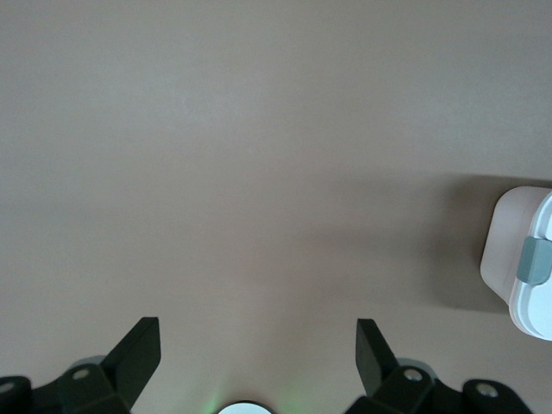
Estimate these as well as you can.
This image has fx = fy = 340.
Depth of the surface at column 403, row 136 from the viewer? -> about 58.0 centimeters
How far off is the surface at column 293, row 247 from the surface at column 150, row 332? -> about 49.7 centimeters
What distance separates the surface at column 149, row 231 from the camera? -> about 63.1 centimeters
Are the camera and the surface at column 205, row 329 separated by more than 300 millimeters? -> yes
